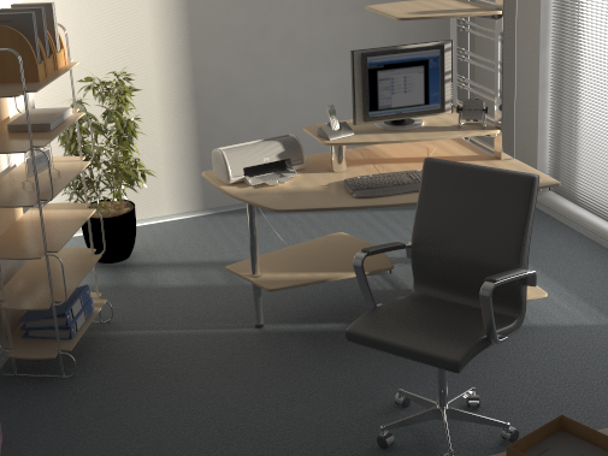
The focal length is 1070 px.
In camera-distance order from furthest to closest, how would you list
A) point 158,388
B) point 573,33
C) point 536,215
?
point 536,215 → point 573,33 → point 158,388

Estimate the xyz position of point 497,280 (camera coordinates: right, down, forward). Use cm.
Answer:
(69, 19, 391)

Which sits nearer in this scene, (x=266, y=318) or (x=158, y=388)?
(x=158, y=388)

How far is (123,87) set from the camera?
19.8ft

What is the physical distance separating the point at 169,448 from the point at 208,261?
1.93 meters

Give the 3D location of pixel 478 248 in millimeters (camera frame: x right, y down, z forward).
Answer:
(682, 78, 4265)

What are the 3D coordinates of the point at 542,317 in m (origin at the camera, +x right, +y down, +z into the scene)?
(1.16, 0.43, 5.36)

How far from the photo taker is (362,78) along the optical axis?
5242mm

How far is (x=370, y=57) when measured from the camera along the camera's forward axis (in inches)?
205

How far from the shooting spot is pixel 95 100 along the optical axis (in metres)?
6.18

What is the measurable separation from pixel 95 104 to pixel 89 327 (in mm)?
1634

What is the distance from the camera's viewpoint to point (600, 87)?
19.8ft

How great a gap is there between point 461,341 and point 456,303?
1.38 ft

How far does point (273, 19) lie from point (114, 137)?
134 cm

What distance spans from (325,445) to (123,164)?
243 centimetres

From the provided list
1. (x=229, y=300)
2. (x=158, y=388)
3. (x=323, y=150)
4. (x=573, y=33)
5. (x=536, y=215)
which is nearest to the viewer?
(x=158, y=388)

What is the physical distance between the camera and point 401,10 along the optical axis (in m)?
5.23

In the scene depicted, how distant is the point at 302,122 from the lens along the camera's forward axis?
6.96 metres

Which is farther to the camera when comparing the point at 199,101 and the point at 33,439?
the point at 199,101

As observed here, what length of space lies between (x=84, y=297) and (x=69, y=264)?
0.62ft

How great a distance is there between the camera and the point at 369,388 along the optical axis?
478 centimetres

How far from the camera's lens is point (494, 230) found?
423cm

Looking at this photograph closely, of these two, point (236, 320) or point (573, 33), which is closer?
point (236, 320)
